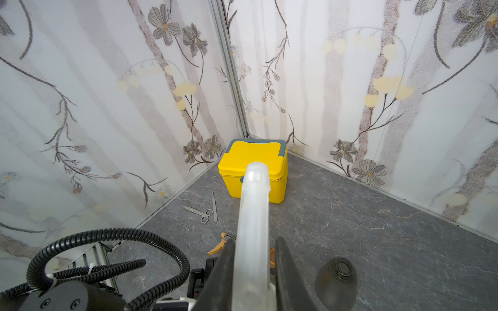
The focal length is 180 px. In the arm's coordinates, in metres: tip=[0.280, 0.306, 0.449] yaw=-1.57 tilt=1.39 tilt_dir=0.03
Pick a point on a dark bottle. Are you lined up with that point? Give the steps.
Dark bottle: pixel (336, 282)
Where the gripper would land, going straight down: (253, 251)
Offset right in the image: about 0.100 m
Offset up in the image: about 0.078 m, after correcting for the viewing angle (in raw pixels, the point is below the landing spot)
Image right, in the arm's axes = (cos(yaw), sin(yaw)) = (cos(-1.57), sin(-1.57)) = (0.001, -1.000)
Image up, in the arm's axes = (-sin(yaw), cos(yaw)) = (1.000, 0.001)
Move = offset right * image right + offset up * image up = 0.100 * (0.001, -1.000) + 0.078 * (1.000, 0.001) = (0.078, -0.100) m
Target = tip + move = (0.280, 0.306) + (0.078, -0.100) = (0.358, 0.206) m
Distance to move = sqrt(0.078^2 + (-0.100)^2) = 0.127 m
Lined up (within 0.02 m)? 0.127 >= 0.02, so no
